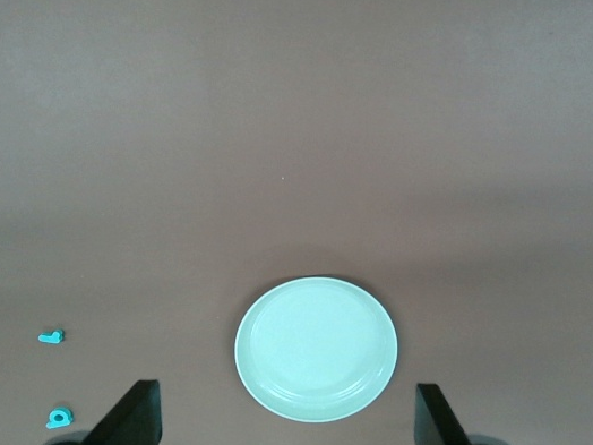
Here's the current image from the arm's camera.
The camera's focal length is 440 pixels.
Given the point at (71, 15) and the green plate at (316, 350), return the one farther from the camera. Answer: It would be the green plate at (316, 350).
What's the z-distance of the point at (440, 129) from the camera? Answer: The camera is 19.1 in from the point at (440, 129).
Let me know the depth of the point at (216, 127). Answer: Roughly 19.3 in.
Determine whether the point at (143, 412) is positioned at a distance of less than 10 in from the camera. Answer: Yes.
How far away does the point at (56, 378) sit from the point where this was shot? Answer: About 22.5 in.
